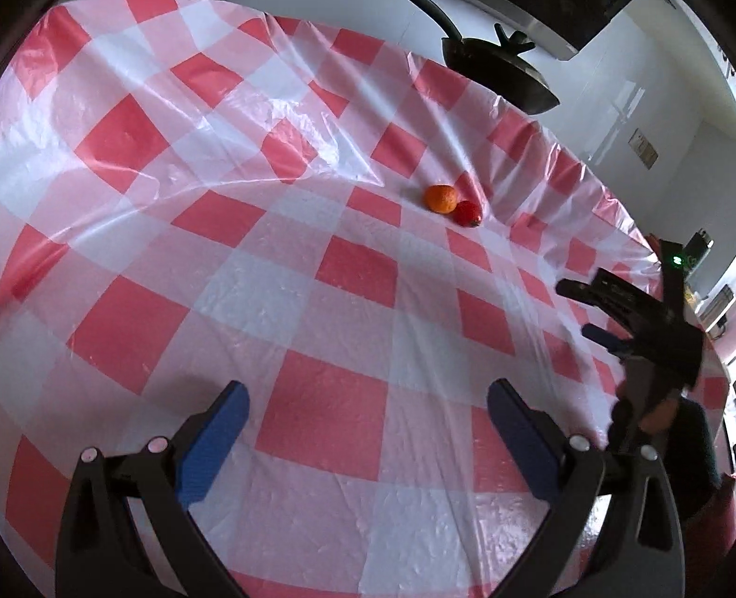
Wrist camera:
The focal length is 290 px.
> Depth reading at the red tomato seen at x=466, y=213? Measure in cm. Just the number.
33.6
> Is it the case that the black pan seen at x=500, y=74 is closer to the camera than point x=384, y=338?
no
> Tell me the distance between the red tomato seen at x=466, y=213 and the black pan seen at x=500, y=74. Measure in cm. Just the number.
36.8
